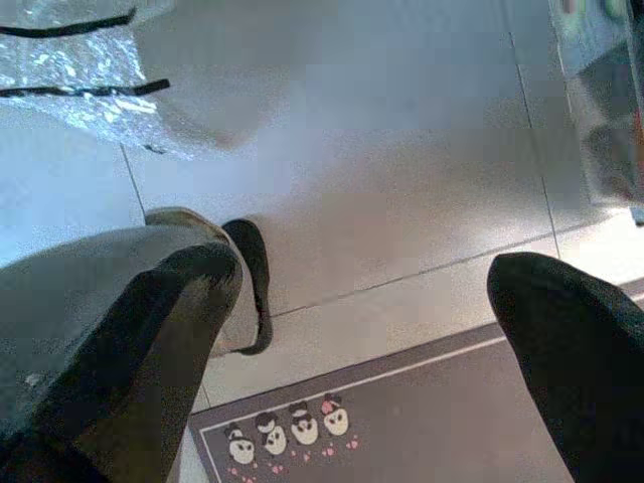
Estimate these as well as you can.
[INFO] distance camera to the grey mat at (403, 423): 632 mm
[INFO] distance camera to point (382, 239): 609 mm
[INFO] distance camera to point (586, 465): 73 mm
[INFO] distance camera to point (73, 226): 580 mm
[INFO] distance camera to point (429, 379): 621 mm
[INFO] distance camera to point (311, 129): 586 mm
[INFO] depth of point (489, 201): 613 mm
